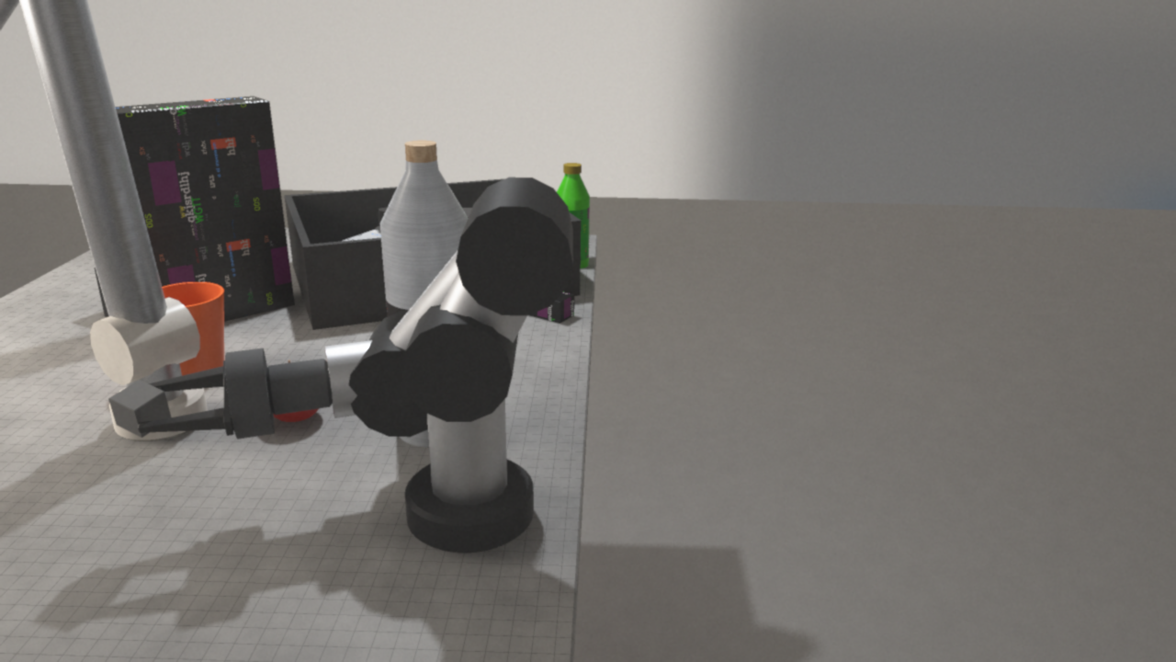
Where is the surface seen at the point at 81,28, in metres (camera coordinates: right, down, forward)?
(-0.470, -0.280, 0.799)

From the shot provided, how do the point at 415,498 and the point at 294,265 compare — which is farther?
the point at 294,265

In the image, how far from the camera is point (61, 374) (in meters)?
1.055

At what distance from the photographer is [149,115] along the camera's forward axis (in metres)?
1.074

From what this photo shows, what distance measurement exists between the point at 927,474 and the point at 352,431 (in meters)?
2.150

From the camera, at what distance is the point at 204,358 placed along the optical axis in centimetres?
102.2

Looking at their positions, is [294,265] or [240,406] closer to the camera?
[240,406]

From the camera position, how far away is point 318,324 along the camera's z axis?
3.921ft

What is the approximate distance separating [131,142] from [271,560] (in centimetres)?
62.1

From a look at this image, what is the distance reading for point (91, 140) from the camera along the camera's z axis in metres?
0.821

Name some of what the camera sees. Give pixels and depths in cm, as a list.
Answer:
- box (212, 198): 115.5 cm

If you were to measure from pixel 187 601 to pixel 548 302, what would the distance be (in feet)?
1.226

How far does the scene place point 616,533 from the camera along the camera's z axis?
7.632ft

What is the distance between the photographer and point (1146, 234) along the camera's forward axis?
16.775 feet

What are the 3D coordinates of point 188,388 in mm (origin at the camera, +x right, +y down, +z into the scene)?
(-361, 52, 778)

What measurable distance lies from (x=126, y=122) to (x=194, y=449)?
17.36 inches

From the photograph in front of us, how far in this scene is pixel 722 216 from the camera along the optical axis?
533.8 cm

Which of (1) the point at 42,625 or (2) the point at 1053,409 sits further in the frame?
(2) the point at 1053,409
